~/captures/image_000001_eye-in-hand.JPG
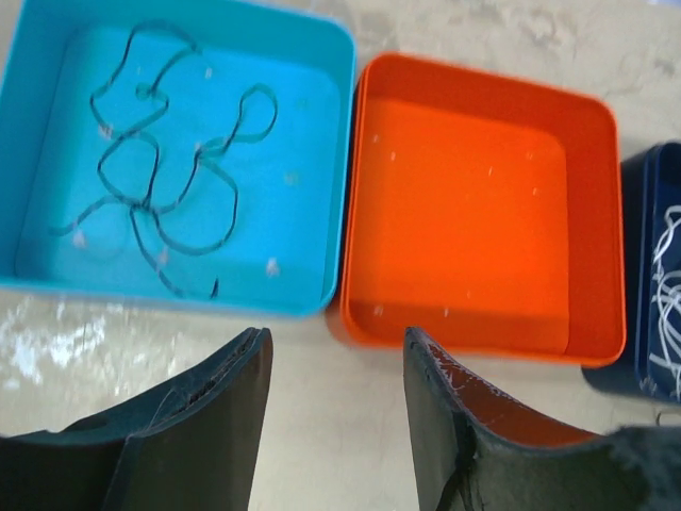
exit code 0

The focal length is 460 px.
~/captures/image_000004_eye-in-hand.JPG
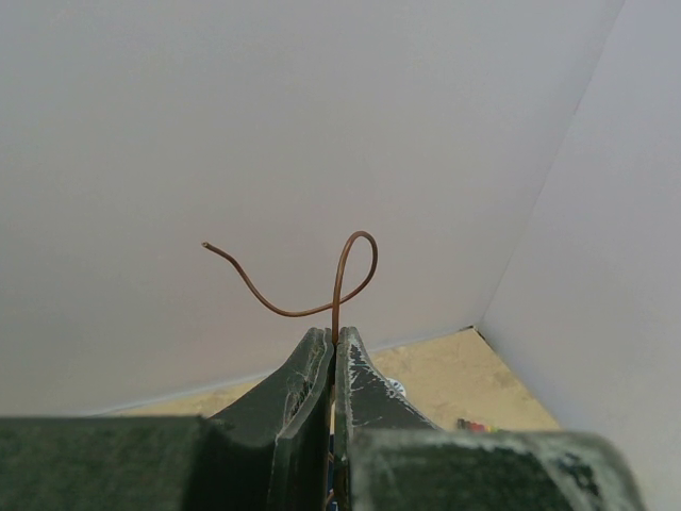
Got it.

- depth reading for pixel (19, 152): 19.2 in
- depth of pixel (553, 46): 27.4 in
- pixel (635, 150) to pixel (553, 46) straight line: 8.5 in
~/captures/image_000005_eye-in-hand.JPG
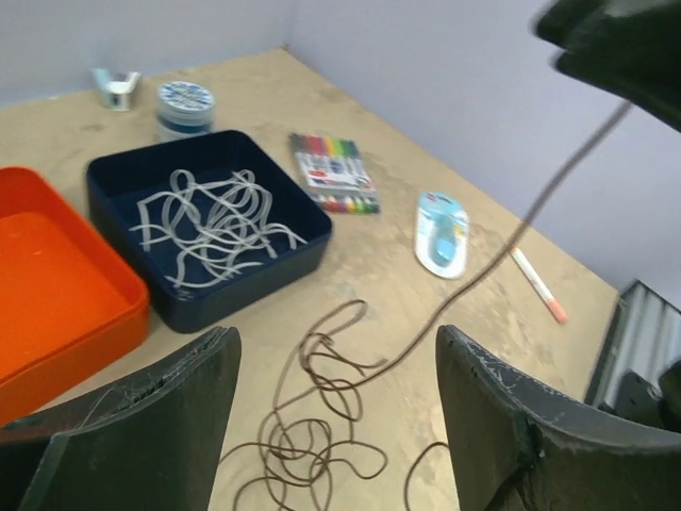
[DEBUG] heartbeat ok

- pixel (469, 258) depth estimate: 24.0 in
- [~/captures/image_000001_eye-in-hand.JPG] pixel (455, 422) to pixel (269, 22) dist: 11.2 in
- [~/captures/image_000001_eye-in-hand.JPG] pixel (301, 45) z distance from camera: 12.1 in
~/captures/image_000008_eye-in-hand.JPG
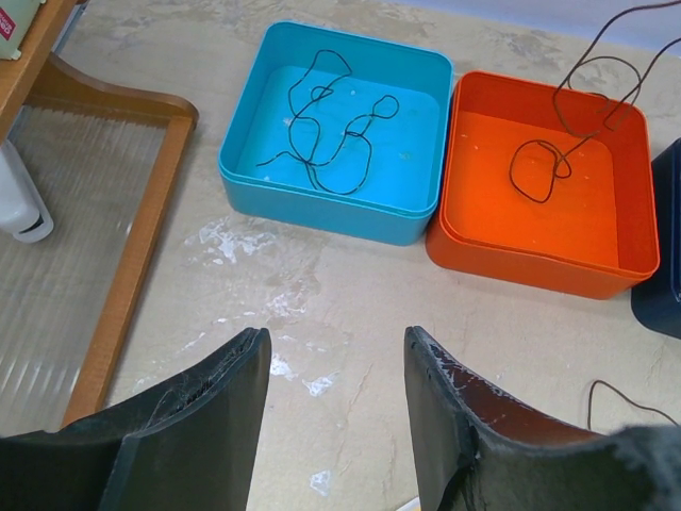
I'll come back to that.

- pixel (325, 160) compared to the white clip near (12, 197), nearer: the white clip near (12, 197)
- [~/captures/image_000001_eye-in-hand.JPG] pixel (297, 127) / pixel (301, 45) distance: 2.1 in
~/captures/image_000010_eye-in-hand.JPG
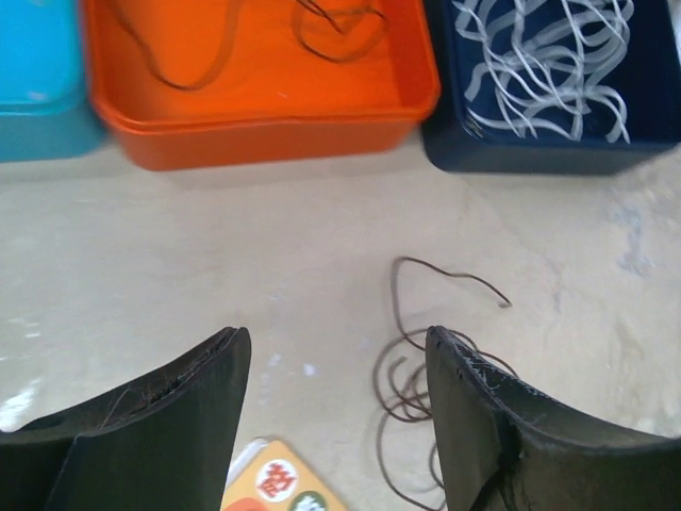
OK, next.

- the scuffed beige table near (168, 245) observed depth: 10.7 in
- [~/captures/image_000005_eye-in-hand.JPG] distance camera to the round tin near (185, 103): 20.4 in
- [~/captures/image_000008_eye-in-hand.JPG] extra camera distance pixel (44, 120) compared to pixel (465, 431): 14.8 in
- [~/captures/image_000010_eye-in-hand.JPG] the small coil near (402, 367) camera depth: 11.5 in
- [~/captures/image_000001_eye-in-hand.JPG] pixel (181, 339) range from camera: 11.2 in
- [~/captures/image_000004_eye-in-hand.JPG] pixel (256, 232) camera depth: 26.3 in
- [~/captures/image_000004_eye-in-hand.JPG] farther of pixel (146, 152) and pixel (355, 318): pixel (355, 318)
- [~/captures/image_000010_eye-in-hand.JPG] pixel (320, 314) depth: 11.3 in
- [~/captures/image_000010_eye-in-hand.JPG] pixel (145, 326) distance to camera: 10.3 in
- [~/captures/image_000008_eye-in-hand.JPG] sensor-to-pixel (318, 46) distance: 18.1 in
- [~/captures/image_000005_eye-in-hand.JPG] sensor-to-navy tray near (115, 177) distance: 18.4 in
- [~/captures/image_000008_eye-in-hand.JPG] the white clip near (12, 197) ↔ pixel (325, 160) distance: 10.1 in
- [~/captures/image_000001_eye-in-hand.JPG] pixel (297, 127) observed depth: 12.7 in
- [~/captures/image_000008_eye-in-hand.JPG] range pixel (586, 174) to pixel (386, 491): 14.1 in
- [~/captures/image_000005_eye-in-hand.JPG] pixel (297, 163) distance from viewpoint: 24.7 in
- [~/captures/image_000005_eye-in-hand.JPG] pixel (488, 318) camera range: 21.4 in
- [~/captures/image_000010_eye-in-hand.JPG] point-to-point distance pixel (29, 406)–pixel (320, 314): 6.4 in
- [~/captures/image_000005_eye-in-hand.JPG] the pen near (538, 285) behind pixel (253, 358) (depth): 7.3 in
